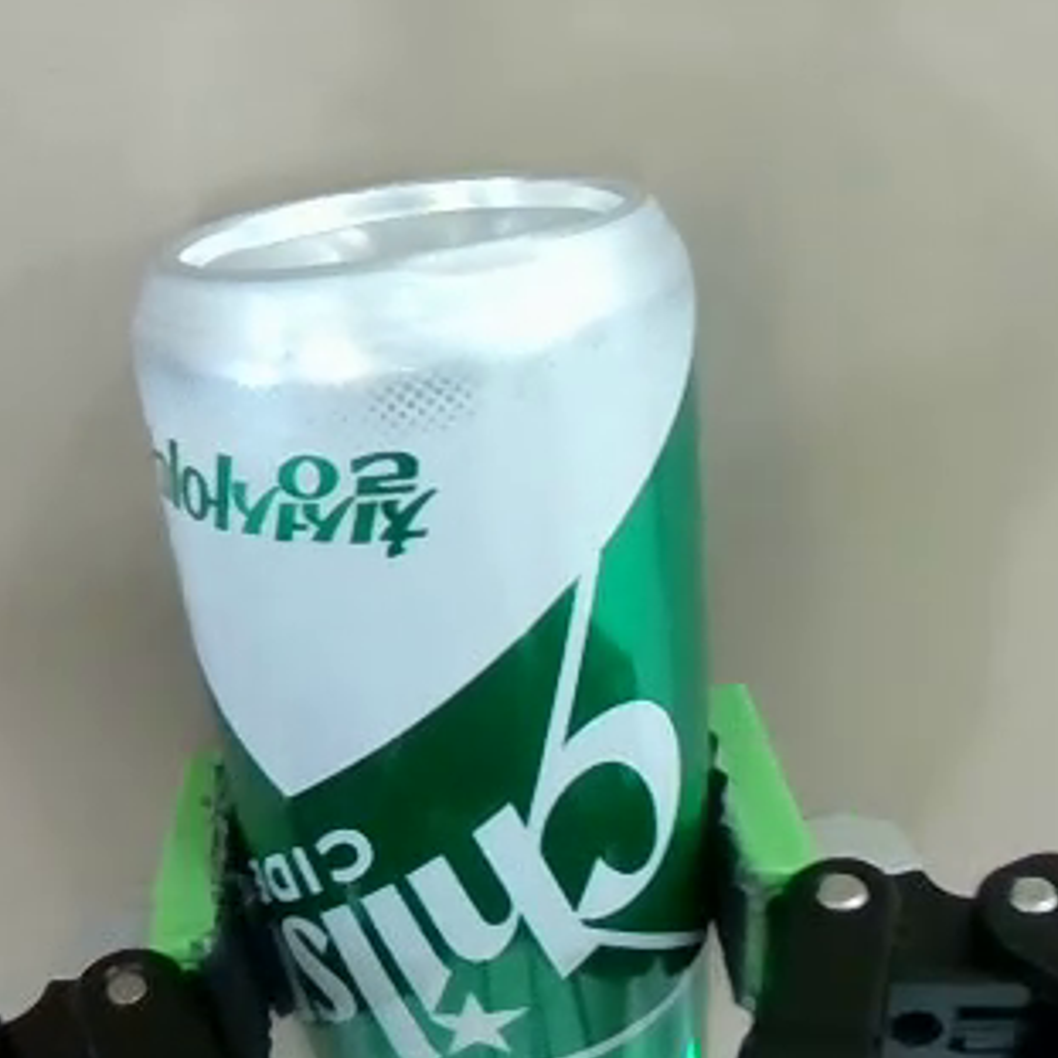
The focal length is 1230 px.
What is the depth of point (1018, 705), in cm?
17.4
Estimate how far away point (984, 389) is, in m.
0.15
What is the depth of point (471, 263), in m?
0.09
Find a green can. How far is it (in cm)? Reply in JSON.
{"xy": [420, 403], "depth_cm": 9.2}
